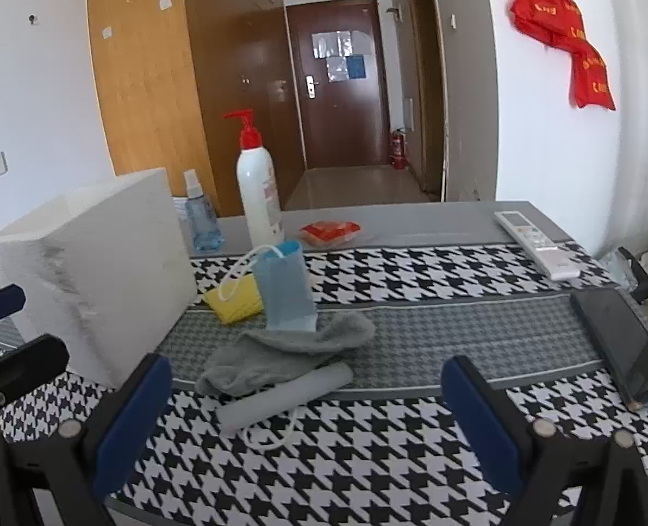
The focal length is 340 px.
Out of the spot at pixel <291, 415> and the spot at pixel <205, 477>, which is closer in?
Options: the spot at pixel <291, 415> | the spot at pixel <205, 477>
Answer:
the spot at pixel <205, 477>
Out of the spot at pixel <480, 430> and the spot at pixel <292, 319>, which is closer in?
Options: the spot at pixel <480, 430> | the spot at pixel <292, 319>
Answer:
the spot at pixel <480, 430>
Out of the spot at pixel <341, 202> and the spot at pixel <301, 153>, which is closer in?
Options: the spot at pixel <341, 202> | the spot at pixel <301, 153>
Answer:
the spot at pixel <341, 202>
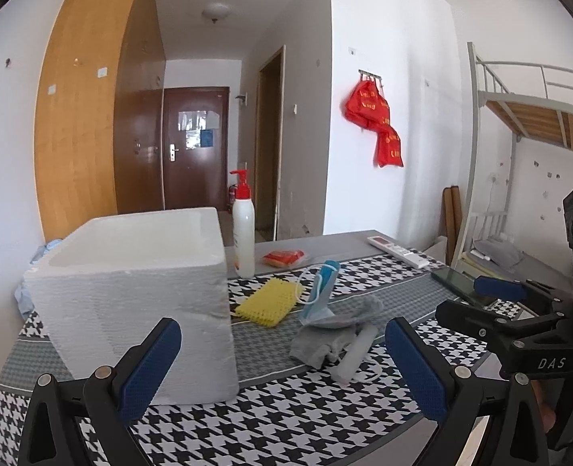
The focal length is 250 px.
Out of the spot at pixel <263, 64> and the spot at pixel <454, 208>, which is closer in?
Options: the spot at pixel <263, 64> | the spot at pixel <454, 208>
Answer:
the spot at pixel <454, 208>
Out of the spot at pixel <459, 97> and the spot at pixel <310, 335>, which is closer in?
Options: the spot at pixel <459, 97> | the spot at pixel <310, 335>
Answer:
the spot at pixel <310, 335>
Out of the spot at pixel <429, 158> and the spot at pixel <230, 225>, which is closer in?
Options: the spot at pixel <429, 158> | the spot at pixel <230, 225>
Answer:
the spot at pixel <429, 158>
